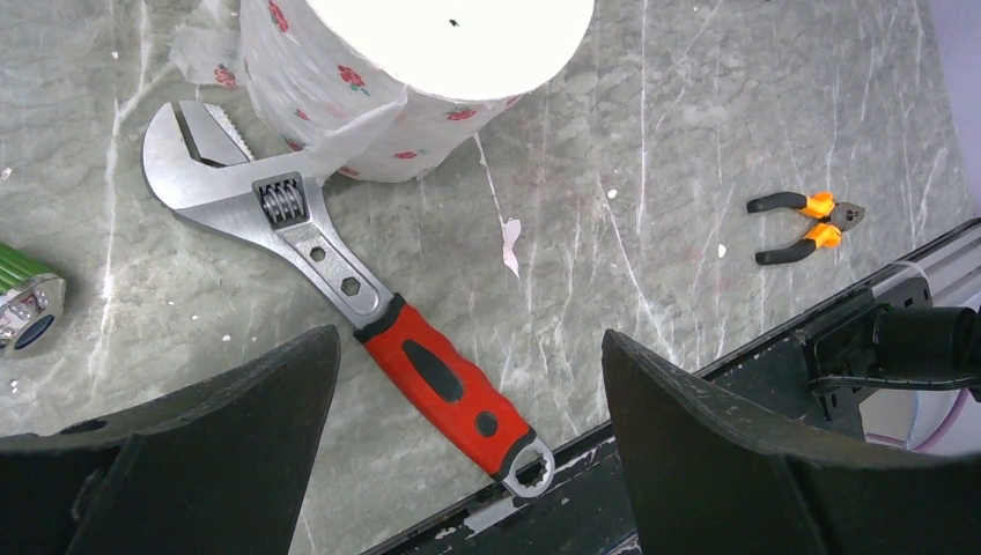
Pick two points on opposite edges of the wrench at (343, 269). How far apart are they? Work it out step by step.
Actual span ≈ 21.7 cm
Edges: (155, 114), (522, 417)
Apparent span = √((522 − 155)² + (417 − 114)²) = 476 px
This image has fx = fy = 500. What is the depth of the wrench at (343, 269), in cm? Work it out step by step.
Depth = focal length × actual span / apparent span = 500 × 21.7 / 476 = 22.8 cm
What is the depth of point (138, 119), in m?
0.207
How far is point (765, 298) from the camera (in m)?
0.384
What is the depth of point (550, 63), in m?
0.163
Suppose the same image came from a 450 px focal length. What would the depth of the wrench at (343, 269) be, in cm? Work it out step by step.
Depth = focal length × actual span / apparent span = 450 × 21.7 / 476 = 20.5 cm
